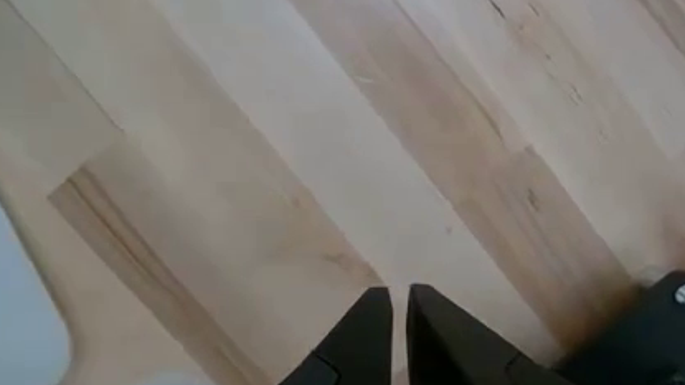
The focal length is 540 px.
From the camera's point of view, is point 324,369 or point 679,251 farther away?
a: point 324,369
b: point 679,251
b
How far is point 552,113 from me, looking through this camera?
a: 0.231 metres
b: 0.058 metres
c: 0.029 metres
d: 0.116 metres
a
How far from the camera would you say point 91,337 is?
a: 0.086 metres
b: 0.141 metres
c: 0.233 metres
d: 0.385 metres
c
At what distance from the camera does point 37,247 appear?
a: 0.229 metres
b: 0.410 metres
a
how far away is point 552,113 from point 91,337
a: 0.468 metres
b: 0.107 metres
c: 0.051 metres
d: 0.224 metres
d
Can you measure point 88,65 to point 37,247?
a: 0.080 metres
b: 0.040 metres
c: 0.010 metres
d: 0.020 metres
a
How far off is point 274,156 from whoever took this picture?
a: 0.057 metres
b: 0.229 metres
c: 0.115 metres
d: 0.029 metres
b
